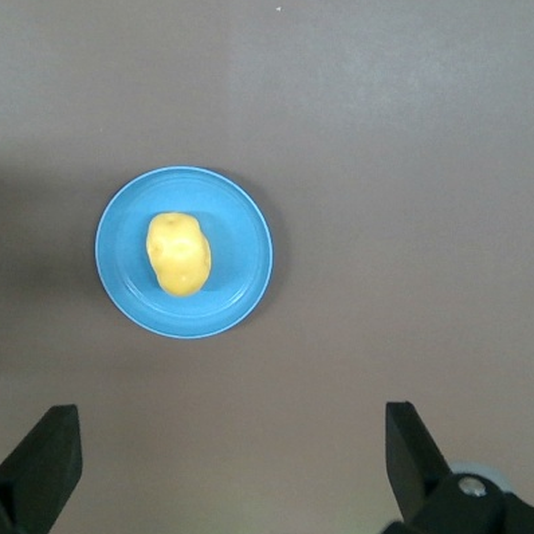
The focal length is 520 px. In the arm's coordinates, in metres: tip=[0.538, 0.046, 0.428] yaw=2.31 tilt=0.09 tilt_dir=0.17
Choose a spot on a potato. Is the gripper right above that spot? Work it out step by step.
Potato: pixel (177, 254)
Spot straight below the gripper: (272, 204)
Gap right in the image ≈ -0.096 m
Gap up in the image ≈ -0.042 m
Image right, in the arm's axes = (cos(yaw), sin(yaw)) = (cos(2.31), sin(2.31)) = (-0.674, 0.739)
Image up, in the arm's axes = (-sin(yaw), cos(yaw)) = (-0.739, -0.674)
Move = gap right × image right + gap up × image up = -0.096 × (-0.674, 0.739) + (-0.042) × (-0.739, -0.674) = (0.096, -0.043) m
New position = tip + move = (0.538, 0.046) + (0.096, -0.043) = (0.634, 0.003) m
Distance to move = √(0.096² + (-0.043)²) = 0.105 m
Lined up (within 0.02 m)? 0.105 ≥ 0.02, so no
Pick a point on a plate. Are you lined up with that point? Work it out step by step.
Plate: pixel (239, 289)
Spot straight below the gripper: (272, 204)
Gap right in the image ≈ -0.039 m
Gap up in the image ≈ -0.097 m
Image right, in the arm's axes = (cos(yaw), sin(yaw)) = (cos(2.31), sin(2.31)) = (-0.674, 0.739)
Image up, in the arm's axes = (-sin(yaw), cos(yaw)) = (-0.739, -0.674)
Move = gap right × image right + gap up × image up = -0.039 × (-0.674, 0.739) + (-0.097) × (-0.739, -0.674) = (0.098, 0.037) m
New position = tip + move = (0.538, 0.046) + (0.098, 0.037) = (0.636, 0.083) m
Distance to move = √(0.098² + 0.037²) = 0.105 m
Lined up (within 0.02 m)? 0.105 ≥ 0.02, so no
